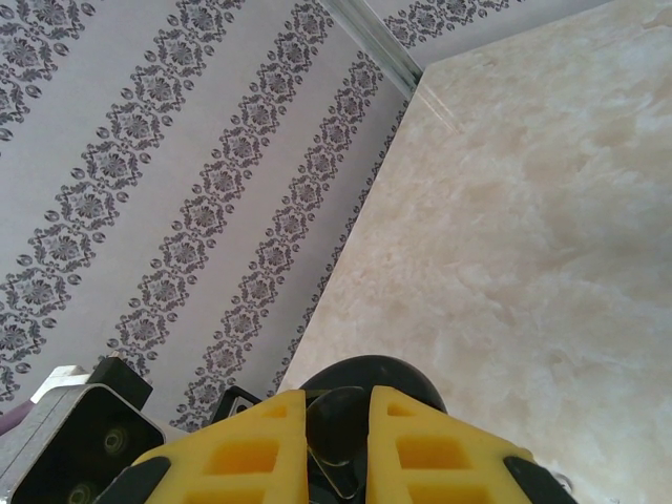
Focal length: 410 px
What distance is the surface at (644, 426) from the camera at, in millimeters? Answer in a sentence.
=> The surface at (644, 426) appears at a camera distance of 299mm.
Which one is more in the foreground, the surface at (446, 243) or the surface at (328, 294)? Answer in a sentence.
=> Of the surface at (446, 243) and the surface at (328, 294), nearest the camera position is the surface at (446, 243).
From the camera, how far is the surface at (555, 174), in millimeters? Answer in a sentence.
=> By my estimate, the surface at (555, 174) is 447mm from the camera.
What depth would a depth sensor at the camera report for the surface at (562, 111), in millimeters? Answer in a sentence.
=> The distance from the camera to the surface at (562, 111) is 478mm.
